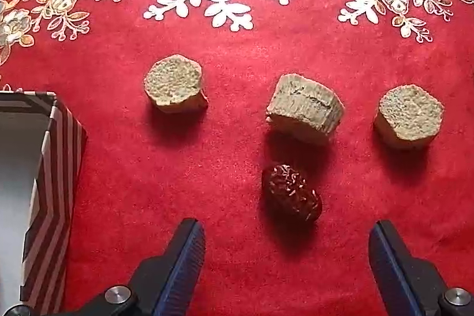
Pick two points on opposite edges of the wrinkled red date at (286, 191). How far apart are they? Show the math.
Real size: about 2.8 cm
Edges: (268, 166), (310, 223)
Apparent size = sqrt((310 - 268)^2 + (223 - 166)^2) = 71 px
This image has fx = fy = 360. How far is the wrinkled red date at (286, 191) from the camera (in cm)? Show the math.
Distance from the camera = focal length * real size / apparent size = 360 * 2.8 / 71 = 14.2 cm
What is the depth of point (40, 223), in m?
0.10
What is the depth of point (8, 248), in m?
0.12
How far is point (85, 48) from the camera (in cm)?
16.1
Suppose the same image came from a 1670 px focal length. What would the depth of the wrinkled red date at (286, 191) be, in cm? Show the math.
Distance from the camera = focal length * real size / apparent size = 1670 * 2.8 / 71 = 65.9 cm
